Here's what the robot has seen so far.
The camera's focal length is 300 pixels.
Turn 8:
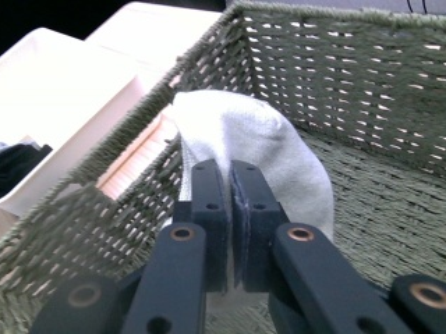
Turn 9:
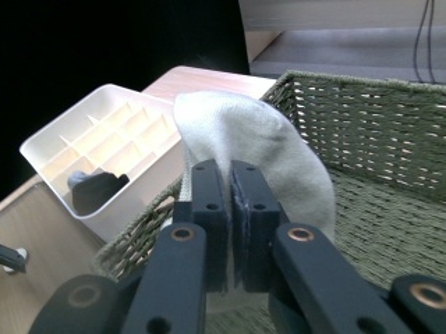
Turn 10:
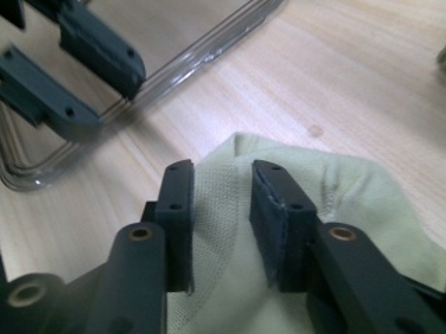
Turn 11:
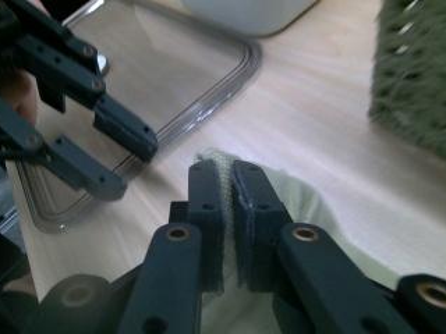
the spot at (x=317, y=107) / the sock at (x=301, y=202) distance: 7.0 centimeters.
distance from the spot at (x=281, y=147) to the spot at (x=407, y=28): 7.8 centimeters.
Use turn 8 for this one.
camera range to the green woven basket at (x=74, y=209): 18.8 centimeters.
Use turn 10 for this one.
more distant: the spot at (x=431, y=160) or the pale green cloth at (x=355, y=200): The spot at (x=431, y=160).
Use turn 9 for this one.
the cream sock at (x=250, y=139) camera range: 12.7 centimeters.
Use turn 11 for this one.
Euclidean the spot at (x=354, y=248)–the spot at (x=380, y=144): 5.7 centimeters.
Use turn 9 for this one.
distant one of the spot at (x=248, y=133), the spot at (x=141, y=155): The spot at (x=141, y=155).
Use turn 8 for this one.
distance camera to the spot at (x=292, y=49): 23.2 centimeters.
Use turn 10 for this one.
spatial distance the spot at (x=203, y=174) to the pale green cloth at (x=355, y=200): 4.6 centimeters.
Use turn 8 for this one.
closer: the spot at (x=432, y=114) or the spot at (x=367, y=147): The spot at (x=432, y=114).
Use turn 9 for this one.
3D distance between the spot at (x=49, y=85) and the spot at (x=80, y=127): 78.2 centimeters.
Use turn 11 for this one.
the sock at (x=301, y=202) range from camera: 13.5 centimeters.
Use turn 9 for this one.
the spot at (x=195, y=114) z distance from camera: 13.4 centimeters.
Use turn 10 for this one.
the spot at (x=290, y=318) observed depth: 8.5 centimeters.
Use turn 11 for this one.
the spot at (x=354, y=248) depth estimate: 13.0 centimeters.
